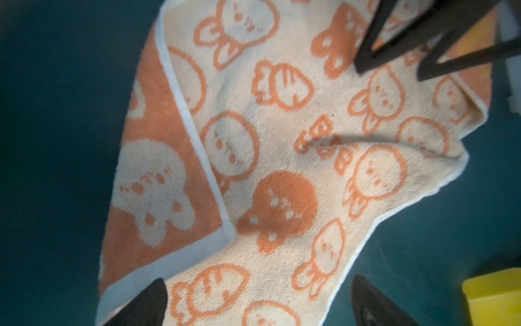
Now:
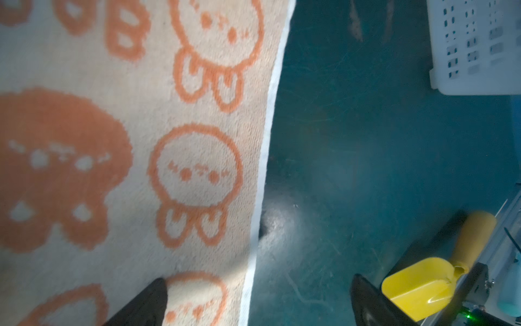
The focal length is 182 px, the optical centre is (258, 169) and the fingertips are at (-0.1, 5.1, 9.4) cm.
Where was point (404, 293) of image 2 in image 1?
[486, 295]
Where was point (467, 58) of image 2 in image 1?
out of view
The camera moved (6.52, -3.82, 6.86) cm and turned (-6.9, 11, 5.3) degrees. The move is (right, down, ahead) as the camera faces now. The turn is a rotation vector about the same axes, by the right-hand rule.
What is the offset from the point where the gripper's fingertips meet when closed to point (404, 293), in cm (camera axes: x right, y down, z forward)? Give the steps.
Match in image 1: (486, 295)
Lens distortion: small
Corrected for the turn = (486, 295) rotated by (6.9, -11, -5.3) degrees = (410, 232)
Disparity in y = 232 − 293 = -61 px
Pixels from centre = 232 − 169 = 63 px
Depth = (focal length × move down − pixels from centre × move ahead) / disparity = (182 × (-3.82) − 63 × 6.86) / (-61) = (-695.24 − 432.18) / (-61) = -1127.42 / (-61) = 18.5 cm
Right of the camera ≈ 14.9 cm
Down from the camera ≈ 11.7 cm
From the fingertips = (right, down, depth) − fingertips = (14.9, 11.7, 18.5) − (-0.1, 5.1, 9.4) = (15.0, 6.6, 9.1) cm
Between the fingers? no
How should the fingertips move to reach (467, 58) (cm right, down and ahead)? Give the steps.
Match in image 1: out of view, so can't triangulate
Estimated depth ≈ 15.5 cm
Right of the camera ≈ 17.8 cm
Down from the camera ≈ -8.9 cm
From the fingertips = (right, down, depth) − fingertips = (17.8, -8.9, 15.5) − (-0.1, 5.1, 9.4) = (17.9, -14.0, 6.1) cm
Between the fingers? no
